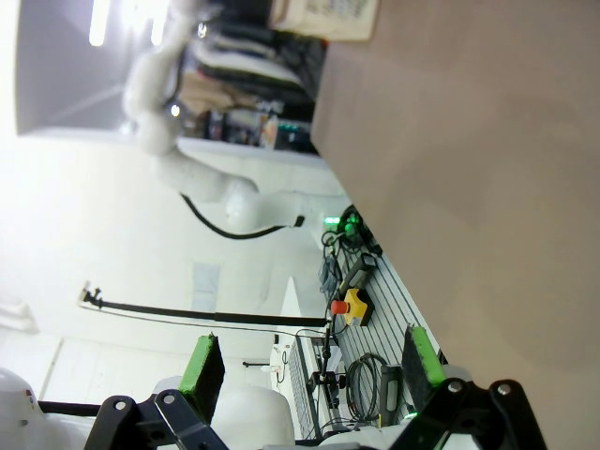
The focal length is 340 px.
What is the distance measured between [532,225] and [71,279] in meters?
2.522

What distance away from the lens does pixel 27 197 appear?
5.348ft

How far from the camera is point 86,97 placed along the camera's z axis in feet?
6.061

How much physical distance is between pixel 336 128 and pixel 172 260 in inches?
61.43

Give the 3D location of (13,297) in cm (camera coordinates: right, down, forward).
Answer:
(-225.5, 51.0, 194.2)

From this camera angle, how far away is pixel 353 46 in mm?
806

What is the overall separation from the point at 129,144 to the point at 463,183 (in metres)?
1.766

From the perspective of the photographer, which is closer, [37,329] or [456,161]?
[456,161]

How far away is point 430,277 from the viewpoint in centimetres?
41.8

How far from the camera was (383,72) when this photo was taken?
0.608 m

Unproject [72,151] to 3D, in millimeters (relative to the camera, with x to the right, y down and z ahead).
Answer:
(-1301, -456, 1586)

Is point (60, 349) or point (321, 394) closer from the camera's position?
point (321, 394)

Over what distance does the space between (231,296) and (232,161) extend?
3.028 feet

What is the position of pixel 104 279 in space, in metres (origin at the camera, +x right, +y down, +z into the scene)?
(-1.346, 0.323, 2.032)

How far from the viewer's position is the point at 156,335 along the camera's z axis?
236.1 centimetres

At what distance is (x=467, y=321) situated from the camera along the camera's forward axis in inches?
13.26

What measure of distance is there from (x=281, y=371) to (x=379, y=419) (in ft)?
3.131

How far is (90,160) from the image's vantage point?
1.639 m

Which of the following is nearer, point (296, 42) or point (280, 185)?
point (296, 42)

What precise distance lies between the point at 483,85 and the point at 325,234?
78.1 cm

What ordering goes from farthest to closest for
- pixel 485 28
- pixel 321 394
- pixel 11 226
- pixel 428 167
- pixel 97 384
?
pixel 97 384 → pixel 11 226 → pixel 321 394 → pixel 428 167 → pixel 485 28

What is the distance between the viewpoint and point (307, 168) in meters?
2.078

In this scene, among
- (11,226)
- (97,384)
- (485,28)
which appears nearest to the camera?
(485,28)
